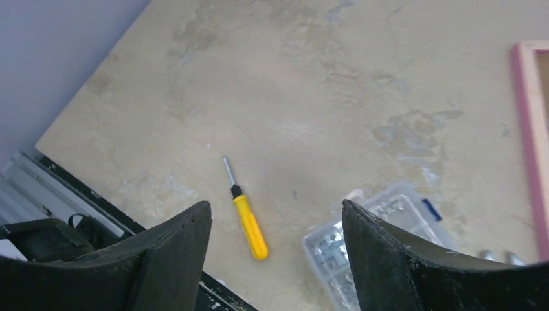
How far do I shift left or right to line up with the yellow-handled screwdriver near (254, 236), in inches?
Left by 1.1 inches
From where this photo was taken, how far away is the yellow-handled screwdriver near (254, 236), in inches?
About 13.5 inches
